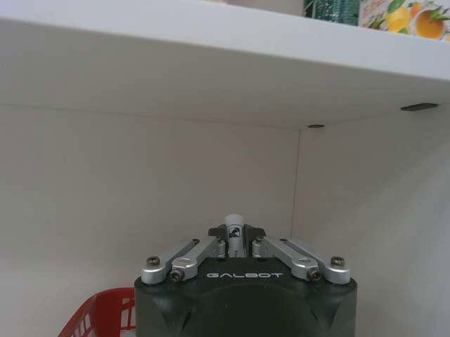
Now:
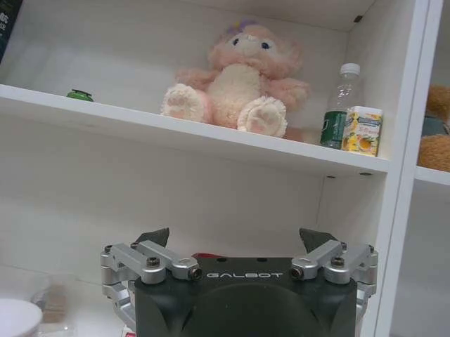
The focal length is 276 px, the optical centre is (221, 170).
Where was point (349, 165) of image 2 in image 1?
[415, 80]
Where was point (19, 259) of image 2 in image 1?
out of view
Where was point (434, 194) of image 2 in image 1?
out of view
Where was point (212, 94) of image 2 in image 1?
out of view
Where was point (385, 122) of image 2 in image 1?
out of view
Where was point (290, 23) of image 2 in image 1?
out of view
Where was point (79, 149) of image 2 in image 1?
out of view
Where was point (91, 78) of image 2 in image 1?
out of view
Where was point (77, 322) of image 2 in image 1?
out of view
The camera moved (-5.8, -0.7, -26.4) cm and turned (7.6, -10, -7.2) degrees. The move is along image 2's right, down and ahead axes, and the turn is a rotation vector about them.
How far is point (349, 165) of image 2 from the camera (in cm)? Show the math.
Same point in image 1: (415, 80)
Lens distortion: small
Corrected for the turn = (415, 80) rotated by (-7.6, 10, 7.2) degrees = (499, 139)
Shift in x = 499 - 349 = 150 px
Pixels from centre = 499 - 221 = 278 px
Depth = (focal length · move right - pixels from centre · move ahead) / shift = (276 · (-5.8) - 278 · (-26.4)) / 150 = (-1600.8 - (-7339.2)) / 150 = 5738.4 / 150 = 38.3 cm
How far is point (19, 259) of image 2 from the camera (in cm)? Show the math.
Same point in image 1: out of view, so can't triangulate
Depth by eye ≈ 60.2 cm
